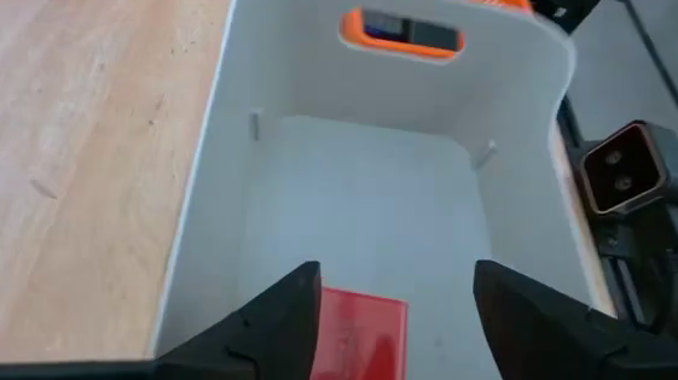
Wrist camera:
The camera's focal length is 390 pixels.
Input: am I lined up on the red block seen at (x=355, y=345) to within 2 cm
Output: No.
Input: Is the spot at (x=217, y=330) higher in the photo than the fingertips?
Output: No.
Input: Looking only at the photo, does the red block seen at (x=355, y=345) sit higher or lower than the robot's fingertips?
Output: Lower.
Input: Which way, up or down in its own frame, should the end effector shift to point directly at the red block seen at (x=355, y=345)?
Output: Down.
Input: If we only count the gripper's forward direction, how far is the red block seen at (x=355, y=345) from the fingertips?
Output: 2.2 cm.
